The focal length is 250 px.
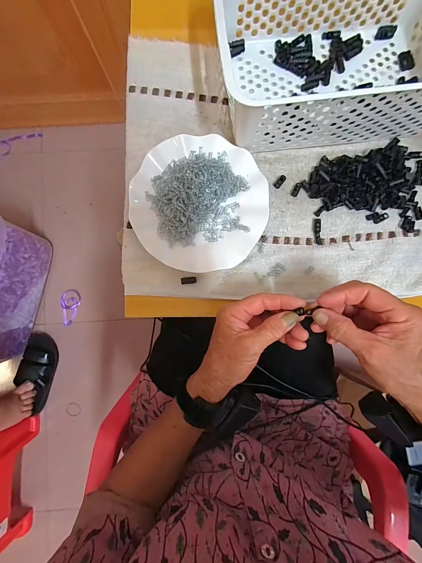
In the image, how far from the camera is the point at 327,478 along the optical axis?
350mm

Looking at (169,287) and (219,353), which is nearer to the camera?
(219,353)

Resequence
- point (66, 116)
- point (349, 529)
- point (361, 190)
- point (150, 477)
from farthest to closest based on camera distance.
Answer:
point (66, 116) > point (361, 190) > point (150, 477) > point (349, 529)

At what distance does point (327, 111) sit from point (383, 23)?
23.9cm

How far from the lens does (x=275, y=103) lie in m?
0.259

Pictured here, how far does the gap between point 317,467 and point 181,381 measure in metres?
0.242

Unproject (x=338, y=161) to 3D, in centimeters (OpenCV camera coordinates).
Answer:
(17.9, -16.8, 35.2)

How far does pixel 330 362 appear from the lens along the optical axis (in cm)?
40.9

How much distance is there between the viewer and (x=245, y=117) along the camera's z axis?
284mm

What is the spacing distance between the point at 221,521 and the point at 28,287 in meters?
0.784

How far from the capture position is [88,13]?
0.534m

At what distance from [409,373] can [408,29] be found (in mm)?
474

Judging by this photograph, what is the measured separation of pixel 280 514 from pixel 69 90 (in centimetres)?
103.8

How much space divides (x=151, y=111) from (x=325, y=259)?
1.076 ft

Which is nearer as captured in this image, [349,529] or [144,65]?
[349,529]

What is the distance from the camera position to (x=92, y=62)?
64.0cm

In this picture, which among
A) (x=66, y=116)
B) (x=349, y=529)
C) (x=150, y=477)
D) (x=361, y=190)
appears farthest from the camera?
(x=66, y=116)

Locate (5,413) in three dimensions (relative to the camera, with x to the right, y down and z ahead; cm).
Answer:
(-58.2, 37.4, 70.9)

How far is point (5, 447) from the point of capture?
700mm

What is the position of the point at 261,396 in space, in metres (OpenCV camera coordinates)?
(0.083, 0.189, 0.411)

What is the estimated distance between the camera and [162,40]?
1.224 ft

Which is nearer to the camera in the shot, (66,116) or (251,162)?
(251,162)

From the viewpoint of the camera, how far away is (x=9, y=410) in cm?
72.0
